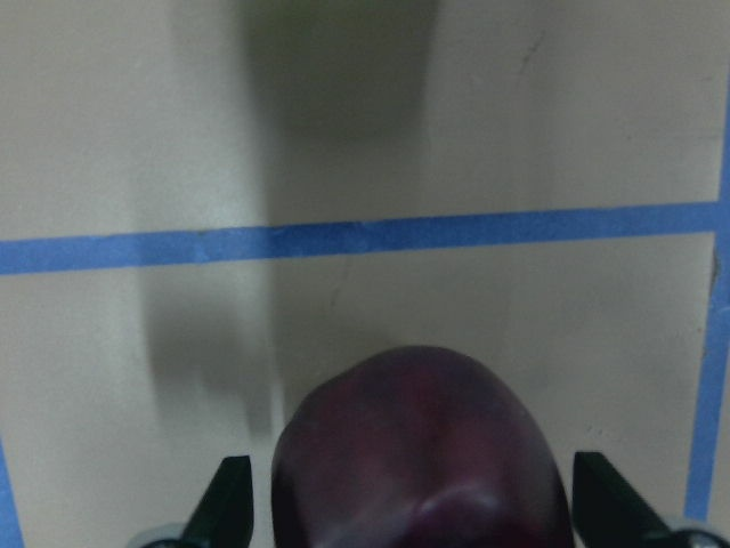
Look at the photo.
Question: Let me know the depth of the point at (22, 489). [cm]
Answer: In camera coordinates, the point at (22, 489) has a depth of 16.4 centimeters.

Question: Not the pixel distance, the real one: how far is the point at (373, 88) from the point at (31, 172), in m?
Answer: Between the point at (373, 88) and the point at (31, 172), the distance is 0.097 meters.

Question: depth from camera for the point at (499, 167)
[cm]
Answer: Looking through the camera, the point at (499, 167) is about 15.7 centimeters away.

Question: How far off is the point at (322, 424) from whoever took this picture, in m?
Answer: From the lens, the point at (322, 424) is about 0.148 meters away.

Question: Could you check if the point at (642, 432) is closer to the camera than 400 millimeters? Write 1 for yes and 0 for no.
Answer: 1

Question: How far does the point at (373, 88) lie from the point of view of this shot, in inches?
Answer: From the lens, the point at (373, 88) is about 5.8 inches away.

